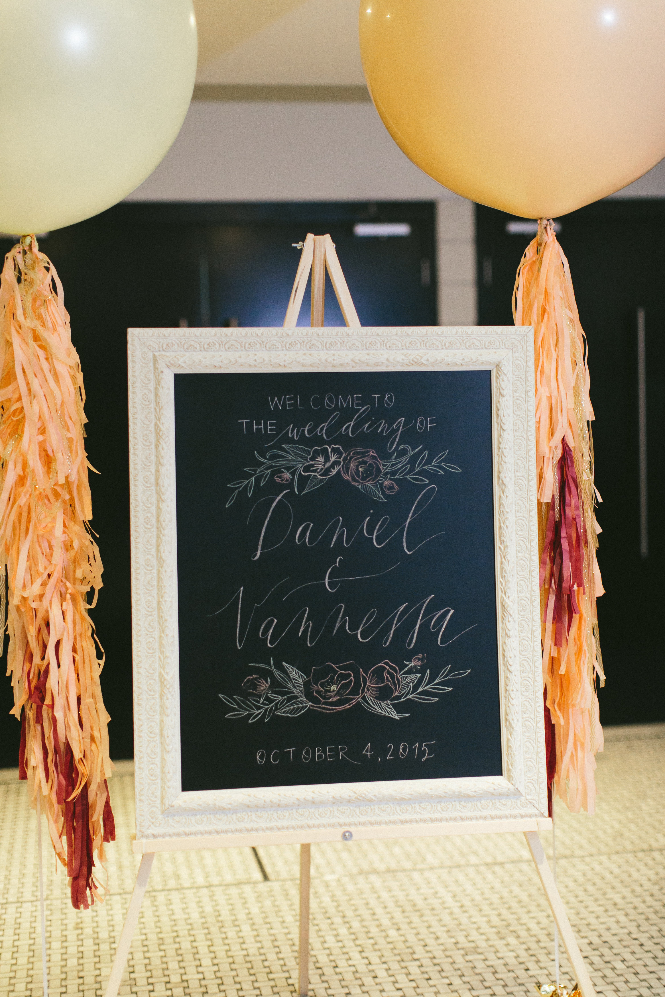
depth reading for the peach paper tassel located at x=564, y=514 (centimetres) = 208
depth reading for the white ornate picture frame located at x=160, y=598 (centimetres) = 190
camera range to the chalkboard sign located at x=332, y=583 (centimetres) = 196
measured depth of point x=490, y=125 (centimetres) = 196
distance from camera to point x=18, y=394 (centimetres) = 197
point x=392, y=555 camera depth (centimetres) = 197
estimated depth of point x=24, y=611 (centimetres) = 202
